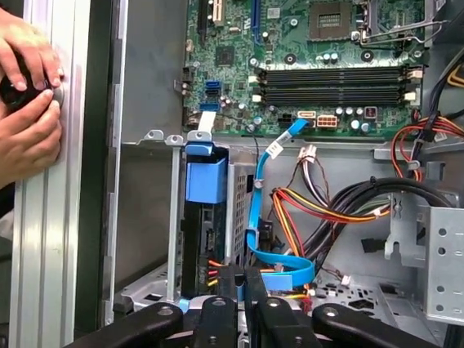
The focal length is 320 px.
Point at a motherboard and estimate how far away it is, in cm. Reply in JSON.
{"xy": [296, 37], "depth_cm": 33.9}
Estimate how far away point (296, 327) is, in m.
0.091
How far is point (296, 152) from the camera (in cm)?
34.4
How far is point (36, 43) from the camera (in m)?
0.415
